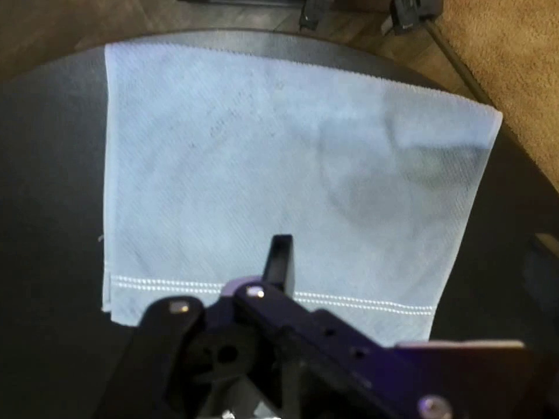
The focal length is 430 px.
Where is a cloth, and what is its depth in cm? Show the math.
Position in the image: (219, 169)
Opposite edges: (104, 172), (474, 200)
Size in pixels = sqrt((474 - 104)^2 + (200 - 172)^2) = 371 px
Physical size: about 43.2 cm
Distance = focal length * physical size / size in pixels = 430 * 43.2 / 371 = 50.1 cm
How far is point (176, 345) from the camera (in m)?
0.094
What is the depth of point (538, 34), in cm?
124.5
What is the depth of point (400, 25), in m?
0.503
